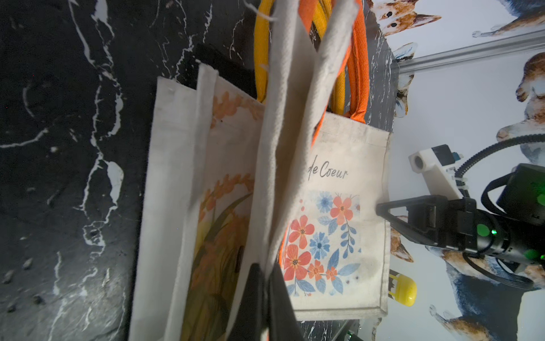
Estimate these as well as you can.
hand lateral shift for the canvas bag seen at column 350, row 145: 0.12 meters right
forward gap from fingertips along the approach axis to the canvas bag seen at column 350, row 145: 0.19 meters
